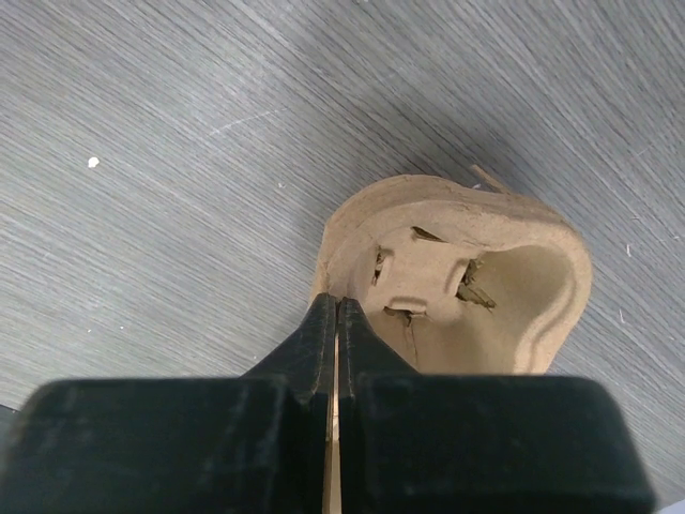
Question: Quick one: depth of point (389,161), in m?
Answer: 0.188

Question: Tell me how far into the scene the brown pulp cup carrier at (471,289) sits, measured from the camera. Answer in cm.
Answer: 19.3

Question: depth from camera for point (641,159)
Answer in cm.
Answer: 19.2

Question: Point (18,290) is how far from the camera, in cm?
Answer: 21.7

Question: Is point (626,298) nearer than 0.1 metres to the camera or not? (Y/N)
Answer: N

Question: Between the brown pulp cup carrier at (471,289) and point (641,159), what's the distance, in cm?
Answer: 10.0

